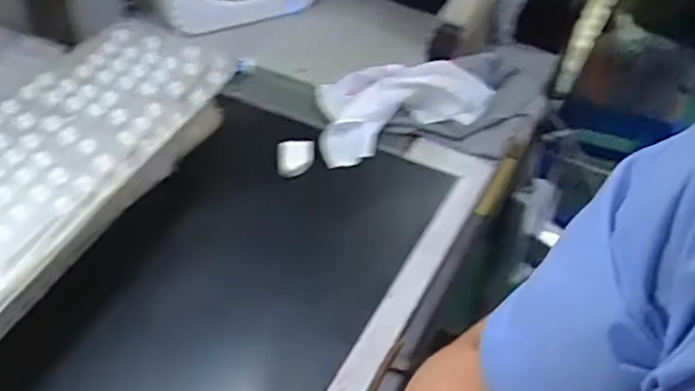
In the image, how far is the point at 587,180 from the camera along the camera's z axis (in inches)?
45.29

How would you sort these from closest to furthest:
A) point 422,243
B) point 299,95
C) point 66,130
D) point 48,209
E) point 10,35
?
point 48,209 → point 66,130 → point 422,243 → point 10,35 → point 299,95

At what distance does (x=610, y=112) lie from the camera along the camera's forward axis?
157.8 centimetres

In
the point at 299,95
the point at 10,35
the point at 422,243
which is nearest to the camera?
the point at 422,243

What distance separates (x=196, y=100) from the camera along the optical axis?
550 millimetres

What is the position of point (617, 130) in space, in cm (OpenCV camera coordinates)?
(65.0, -15.7, 160.4)

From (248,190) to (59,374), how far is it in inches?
8.71

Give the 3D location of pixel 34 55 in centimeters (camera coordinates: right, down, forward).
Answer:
(-29.2, -13.1, 62.3)

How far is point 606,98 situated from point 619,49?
0.370 ft

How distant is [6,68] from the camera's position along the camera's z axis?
61.0 cm

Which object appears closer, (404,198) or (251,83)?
(404,198)

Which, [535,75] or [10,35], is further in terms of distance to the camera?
[535,75]

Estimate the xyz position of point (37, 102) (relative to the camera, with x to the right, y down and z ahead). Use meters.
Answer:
(-0.242, -0.073, 0.521)

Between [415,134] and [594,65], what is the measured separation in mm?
970

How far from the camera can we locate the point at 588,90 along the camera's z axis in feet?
4.936

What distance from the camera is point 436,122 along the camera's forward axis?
697 millimetres

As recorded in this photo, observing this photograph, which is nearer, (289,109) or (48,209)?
(48,209)

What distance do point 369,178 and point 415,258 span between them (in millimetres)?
122

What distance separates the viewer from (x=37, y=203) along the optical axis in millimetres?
442

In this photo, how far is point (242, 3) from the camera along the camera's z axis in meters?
0.849

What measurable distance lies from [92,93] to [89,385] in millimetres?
229

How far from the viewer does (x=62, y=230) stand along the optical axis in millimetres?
442

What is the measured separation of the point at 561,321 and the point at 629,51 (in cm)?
137.0
